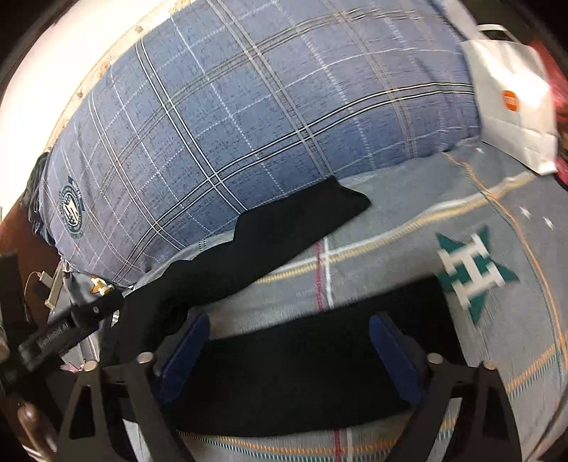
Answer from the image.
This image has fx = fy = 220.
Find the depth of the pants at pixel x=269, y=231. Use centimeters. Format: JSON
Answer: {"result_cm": 30.0}
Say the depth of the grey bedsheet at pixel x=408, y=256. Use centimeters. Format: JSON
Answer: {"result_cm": 19.6}
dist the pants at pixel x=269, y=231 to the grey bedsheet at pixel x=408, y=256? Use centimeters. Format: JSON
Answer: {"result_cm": 18.2}
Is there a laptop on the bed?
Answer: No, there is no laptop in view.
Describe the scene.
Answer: A dark garment lies spread out on a bed covered with a grey patterned sheet. Behind it is a large blue plaid item, with a white bag at the upper right. Dark gripper parts show at the left and bottom edges.
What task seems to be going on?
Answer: Handling or folding clothes
